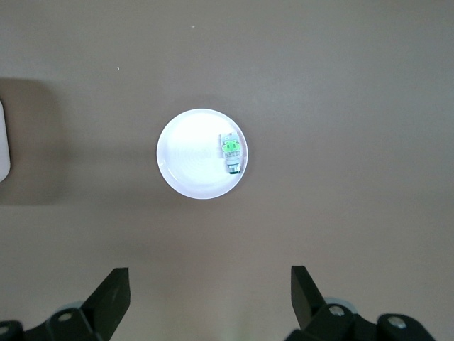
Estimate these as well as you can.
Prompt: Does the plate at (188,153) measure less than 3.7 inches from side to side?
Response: no

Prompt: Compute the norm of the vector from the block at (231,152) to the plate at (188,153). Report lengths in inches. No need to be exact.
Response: 4 inches

